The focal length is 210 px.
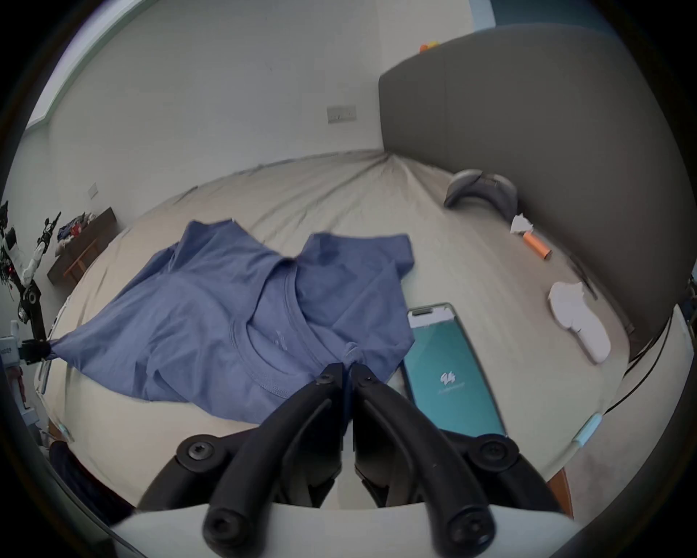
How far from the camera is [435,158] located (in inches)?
25.14

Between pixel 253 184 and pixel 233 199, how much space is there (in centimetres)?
17.0

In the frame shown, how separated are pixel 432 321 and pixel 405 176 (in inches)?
21.94

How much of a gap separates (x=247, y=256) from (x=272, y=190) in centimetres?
43.5

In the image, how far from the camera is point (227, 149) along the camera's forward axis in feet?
3.226

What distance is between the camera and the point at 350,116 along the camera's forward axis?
101.1cm

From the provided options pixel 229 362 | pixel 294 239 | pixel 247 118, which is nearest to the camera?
pixel 229 362

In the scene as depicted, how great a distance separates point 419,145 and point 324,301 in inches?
32.54

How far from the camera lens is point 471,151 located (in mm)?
443

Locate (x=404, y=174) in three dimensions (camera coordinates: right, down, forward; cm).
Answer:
(18.8, -35.1, 62.0)

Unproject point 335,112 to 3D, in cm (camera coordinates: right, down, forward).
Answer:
(-8.1, -101.2, 97.8)

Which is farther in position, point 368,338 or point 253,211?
point 253,211

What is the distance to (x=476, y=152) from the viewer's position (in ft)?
1.395

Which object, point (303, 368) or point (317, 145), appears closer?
point (303, 368)

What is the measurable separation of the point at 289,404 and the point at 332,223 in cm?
35.8

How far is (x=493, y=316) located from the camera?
0.201 metres

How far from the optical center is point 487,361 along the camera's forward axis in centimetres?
16.5

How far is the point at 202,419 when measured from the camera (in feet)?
0.460

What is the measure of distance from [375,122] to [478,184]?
105.8 centimetres

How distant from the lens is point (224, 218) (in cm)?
50.7

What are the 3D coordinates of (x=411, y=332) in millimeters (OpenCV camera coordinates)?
(63, 54, 196)

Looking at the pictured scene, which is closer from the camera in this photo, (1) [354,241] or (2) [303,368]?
(2) [303,368]

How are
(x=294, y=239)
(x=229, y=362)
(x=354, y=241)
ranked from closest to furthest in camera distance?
(x=229, y=362), (x=354, y=241), (x=294, y=239)
